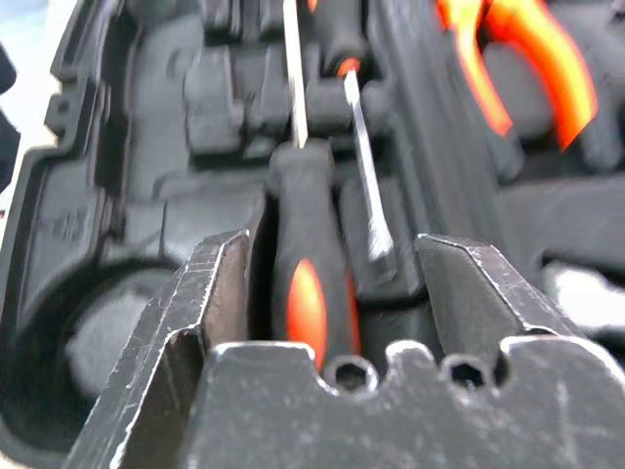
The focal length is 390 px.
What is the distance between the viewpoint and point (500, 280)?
0.073m

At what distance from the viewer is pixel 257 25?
19.0cm

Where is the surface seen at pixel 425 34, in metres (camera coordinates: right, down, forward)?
(0.049, -0.083, 0.159)

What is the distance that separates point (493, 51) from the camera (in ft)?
0.536

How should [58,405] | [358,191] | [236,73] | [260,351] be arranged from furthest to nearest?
1. [236,73]
2. [358,191]
3. [58,405]
4. [260,351]

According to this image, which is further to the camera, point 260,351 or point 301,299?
point 301,299

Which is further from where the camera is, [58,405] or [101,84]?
[101,84]

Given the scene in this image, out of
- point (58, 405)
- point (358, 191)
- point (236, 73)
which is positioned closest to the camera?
point (58, 405)

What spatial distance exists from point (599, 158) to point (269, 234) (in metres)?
0.119

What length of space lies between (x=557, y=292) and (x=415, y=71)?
9.4cm

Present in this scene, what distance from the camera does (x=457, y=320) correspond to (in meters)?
0.089

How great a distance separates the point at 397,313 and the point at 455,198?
42 millimetres

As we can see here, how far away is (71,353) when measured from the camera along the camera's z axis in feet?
0.391

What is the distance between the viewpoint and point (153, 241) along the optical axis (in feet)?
0.434

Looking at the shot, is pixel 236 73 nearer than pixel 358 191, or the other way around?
pixel 358 191

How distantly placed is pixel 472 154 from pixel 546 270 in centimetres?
4.5

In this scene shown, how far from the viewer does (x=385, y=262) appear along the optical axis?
12.7 cm

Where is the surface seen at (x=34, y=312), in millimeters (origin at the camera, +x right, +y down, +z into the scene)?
(-85, 24, 119)

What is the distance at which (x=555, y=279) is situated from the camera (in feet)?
0.380

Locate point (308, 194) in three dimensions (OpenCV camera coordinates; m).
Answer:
(0.000, -0.013, 0.130)

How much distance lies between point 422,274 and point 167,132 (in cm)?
12.3

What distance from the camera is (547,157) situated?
5.72 inches

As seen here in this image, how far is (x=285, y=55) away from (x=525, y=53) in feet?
0.334
